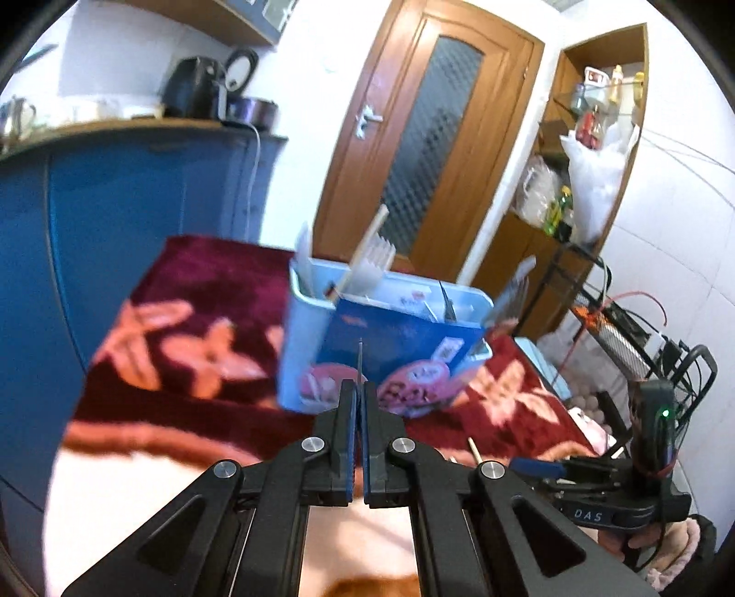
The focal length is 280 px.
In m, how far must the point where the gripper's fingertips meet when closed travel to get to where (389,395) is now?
0.095

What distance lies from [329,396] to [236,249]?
0.326 meters

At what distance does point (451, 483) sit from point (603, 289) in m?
0.800

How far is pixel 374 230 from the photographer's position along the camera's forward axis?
0.697 ft

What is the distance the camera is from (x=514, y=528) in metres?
0.043

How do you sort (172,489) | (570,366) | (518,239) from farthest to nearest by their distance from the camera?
(518,239) > (570,366) > (172,489)

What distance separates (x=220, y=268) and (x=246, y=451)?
0.896ft

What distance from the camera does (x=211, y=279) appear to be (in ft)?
1.092

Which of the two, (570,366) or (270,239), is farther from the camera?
(270,239)

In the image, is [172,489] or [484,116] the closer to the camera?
[172,489]

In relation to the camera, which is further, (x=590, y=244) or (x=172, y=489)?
(x=590, y=244)

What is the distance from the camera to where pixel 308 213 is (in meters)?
1.461

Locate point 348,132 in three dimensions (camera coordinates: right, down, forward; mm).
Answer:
(-61, -896, 1196)

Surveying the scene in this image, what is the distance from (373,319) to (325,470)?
11.6 cm

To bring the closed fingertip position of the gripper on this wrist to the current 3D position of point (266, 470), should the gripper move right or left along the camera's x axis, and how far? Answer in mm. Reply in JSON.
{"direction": "left", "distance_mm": 27}

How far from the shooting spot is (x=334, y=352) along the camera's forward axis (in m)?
0.188

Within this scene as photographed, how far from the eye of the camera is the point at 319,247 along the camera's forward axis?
152.0 cm

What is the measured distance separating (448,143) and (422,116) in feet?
0.621

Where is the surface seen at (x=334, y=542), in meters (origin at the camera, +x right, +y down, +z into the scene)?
(-0.017, 0.147, 0.139)

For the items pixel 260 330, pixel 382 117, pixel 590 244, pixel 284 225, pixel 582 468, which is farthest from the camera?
pixel 284 225

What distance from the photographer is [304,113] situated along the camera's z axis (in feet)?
3.828

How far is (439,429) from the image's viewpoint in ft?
0.813

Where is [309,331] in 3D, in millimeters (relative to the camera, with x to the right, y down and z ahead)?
(-33, 11, 180)

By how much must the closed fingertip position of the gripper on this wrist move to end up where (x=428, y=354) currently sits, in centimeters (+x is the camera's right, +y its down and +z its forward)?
(5.0, -0.5, 7.4)

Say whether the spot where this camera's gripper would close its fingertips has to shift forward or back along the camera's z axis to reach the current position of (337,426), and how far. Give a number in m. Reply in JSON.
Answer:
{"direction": "back", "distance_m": 0.046}

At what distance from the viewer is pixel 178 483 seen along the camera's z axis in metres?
0.134

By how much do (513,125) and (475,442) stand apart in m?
1.572
